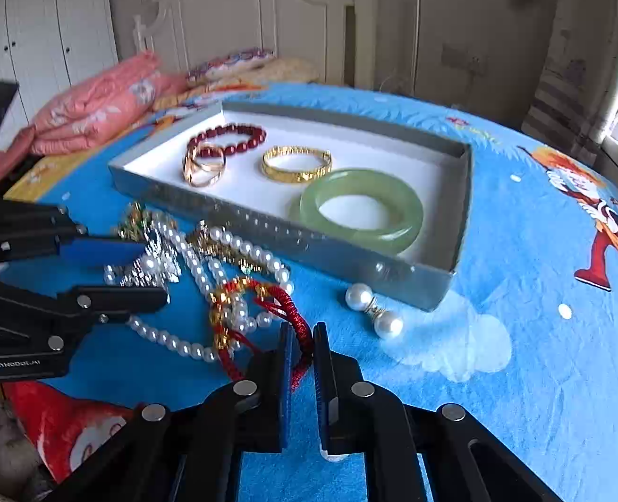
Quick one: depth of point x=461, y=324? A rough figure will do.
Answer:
Approx. 13cm
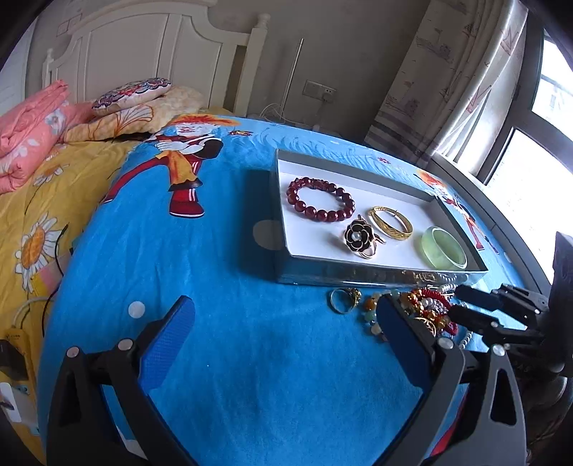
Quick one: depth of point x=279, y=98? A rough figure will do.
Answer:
Approx. 97cm
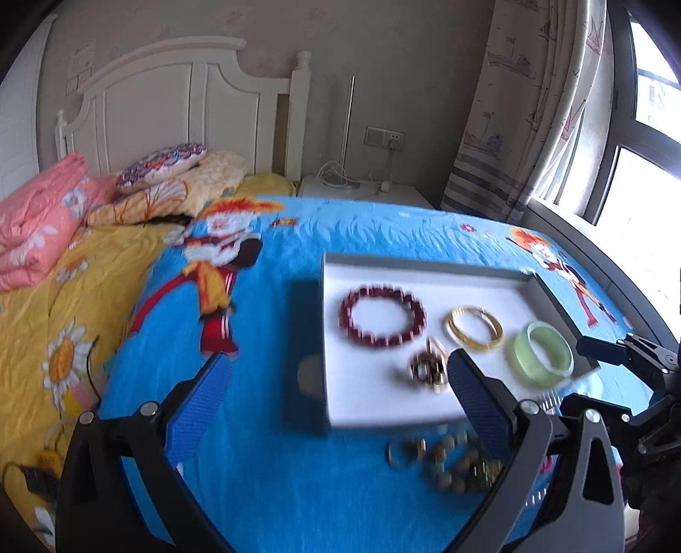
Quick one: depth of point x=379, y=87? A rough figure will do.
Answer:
Approx. 86cm
